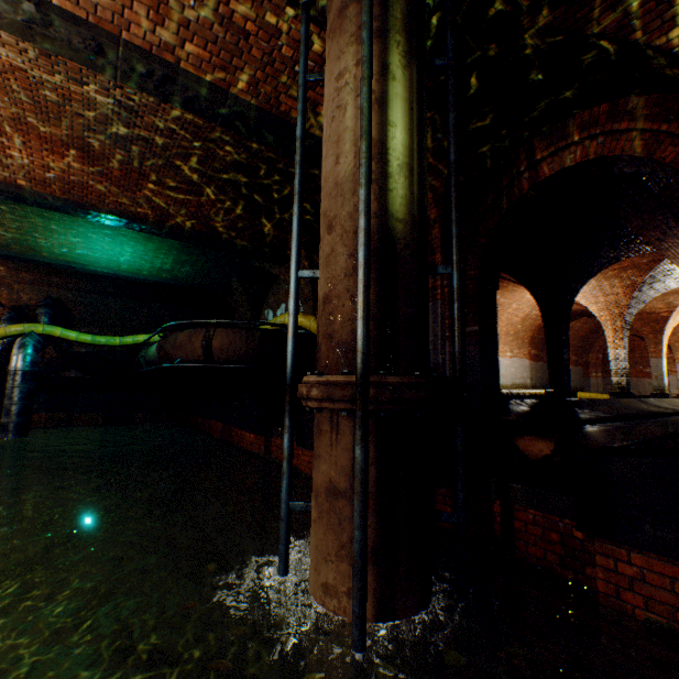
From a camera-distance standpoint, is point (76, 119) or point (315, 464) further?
point (76, 119)

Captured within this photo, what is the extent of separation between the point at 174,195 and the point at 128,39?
407 cm

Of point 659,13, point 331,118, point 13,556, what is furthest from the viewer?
point 13,556

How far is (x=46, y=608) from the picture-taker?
30.2 feet

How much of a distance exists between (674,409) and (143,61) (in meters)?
16.9

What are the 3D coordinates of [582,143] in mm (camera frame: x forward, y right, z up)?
(5383, 3747, 3017)

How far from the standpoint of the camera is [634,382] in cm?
2081

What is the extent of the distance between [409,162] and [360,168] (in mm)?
633

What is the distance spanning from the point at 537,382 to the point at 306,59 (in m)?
19.7

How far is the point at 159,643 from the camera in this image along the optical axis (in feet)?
24.8

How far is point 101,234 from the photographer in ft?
34.4

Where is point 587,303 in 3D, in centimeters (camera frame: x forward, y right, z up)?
(1354, 960, 141)

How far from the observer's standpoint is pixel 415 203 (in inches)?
119

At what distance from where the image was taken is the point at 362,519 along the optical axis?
2288 mm

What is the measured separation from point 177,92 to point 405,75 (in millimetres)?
3308

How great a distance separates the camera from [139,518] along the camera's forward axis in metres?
13.8

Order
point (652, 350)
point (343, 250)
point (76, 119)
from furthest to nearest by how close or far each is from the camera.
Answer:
point (652, 350) → point (76, 119) → point (343, 250)

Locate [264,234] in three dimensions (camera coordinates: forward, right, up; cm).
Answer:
(975, -206, 289)

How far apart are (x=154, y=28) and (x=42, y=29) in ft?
3.83

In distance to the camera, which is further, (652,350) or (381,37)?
(652,350)

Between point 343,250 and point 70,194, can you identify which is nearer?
point 343,250

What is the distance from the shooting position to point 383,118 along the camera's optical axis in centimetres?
300

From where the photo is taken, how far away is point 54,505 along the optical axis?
13.0m
